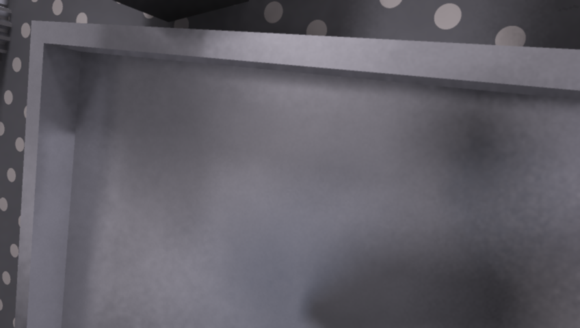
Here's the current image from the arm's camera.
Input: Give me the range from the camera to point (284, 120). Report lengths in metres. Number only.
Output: 0.122
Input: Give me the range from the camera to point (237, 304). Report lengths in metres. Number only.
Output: 0.133
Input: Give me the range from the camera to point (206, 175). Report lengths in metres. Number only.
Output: 0.135
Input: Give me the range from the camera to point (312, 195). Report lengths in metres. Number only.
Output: 0.119
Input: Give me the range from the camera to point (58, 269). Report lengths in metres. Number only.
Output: 0.167
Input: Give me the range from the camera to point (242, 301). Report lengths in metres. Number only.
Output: 0.132
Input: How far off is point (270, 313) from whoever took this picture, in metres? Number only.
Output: 0.128
